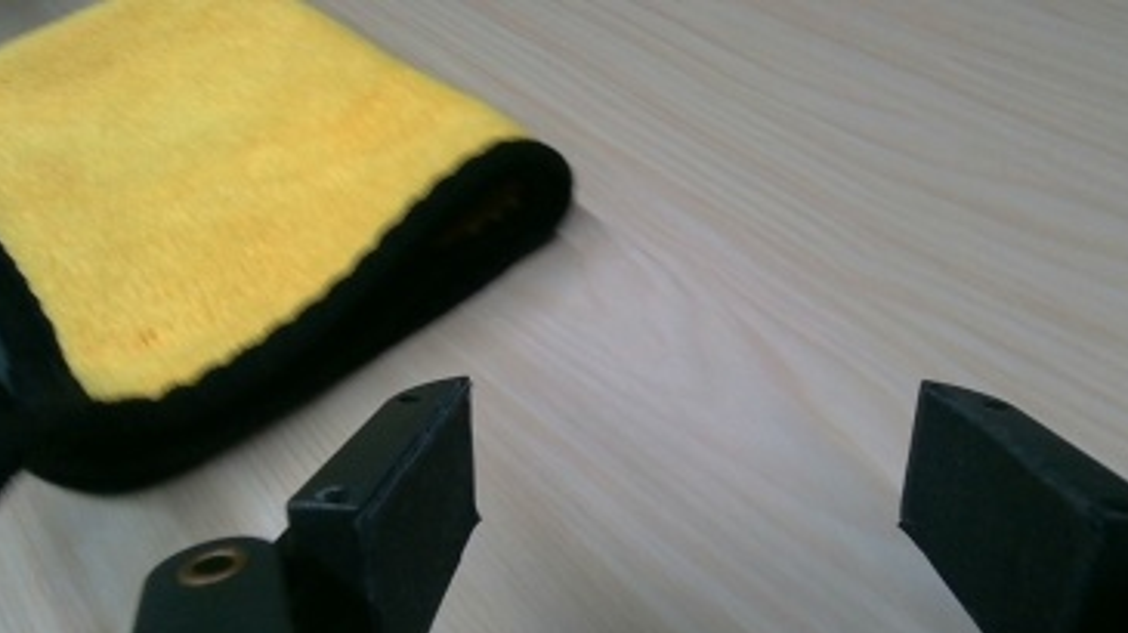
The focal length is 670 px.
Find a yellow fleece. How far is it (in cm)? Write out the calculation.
Pixel: (208, 143)
Opposite edges: (17, 261), (371, 46)
Size in pixels = √((371 − 17)² + (261 − 46)²) = 414 px
Actual size ≈ 12.9 cm
Distance = focal length × actual size / size in pixels = 670 × 12.9 / 414 = 20.9 cm
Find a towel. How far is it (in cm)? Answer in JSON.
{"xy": [248, 196], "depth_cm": 19.6}
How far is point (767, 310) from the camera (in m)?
0.18
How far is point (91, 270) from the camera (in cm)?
18.0
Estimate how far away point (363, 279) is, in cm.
16.9
